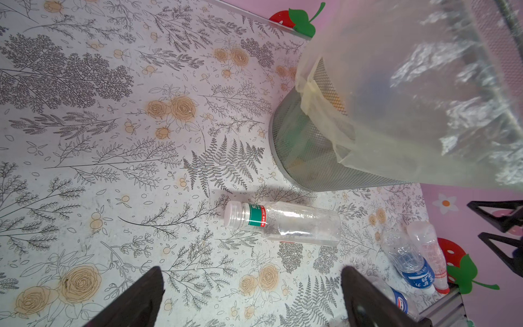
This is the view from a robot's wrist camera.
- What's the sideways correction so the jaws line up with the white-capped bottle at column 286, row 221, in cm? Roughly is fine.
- From here, 5 cm to the right.
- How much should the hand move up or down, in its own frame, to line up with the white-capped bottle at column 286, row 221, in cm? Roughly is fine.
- You'd move 11 cm down.
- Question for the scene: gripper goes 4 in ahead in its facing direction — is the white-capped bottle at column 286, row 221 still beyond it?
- Yes.
